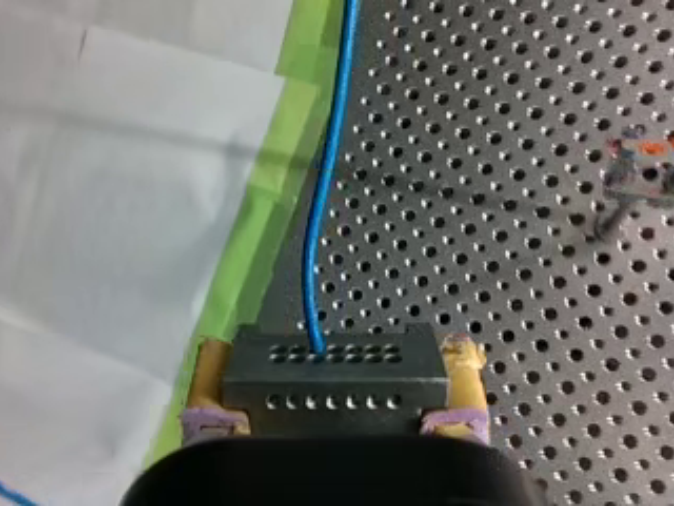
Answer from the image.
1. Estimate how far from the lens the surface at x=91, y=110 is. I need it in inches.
~19.0 inches.
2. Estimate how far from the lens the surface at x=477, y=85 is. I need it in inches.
~15.7 inches.
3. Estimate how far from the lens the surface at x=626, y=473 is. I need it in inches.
~14.0 inches.
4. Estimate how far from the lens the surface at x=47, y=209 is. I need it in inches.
~19.1 inches.
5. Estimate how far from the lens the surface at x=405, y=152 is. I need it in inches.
~16.0 inches.
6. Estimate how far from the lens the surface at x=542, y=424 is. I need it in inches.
~14.3 inches.
